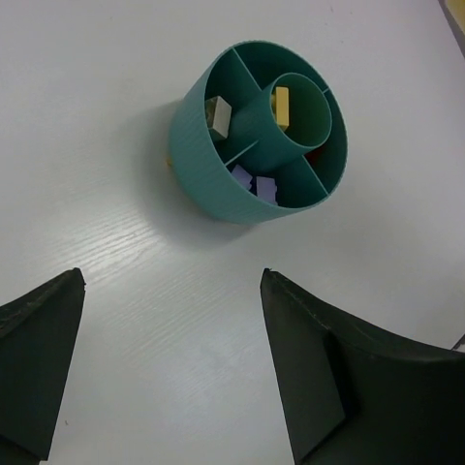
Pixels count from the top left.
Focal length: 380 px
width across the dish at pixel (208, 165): 16 centimetres
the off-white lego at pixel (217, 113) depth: 32 centimetres
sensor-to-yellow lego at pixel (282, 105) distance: 29 centimetres
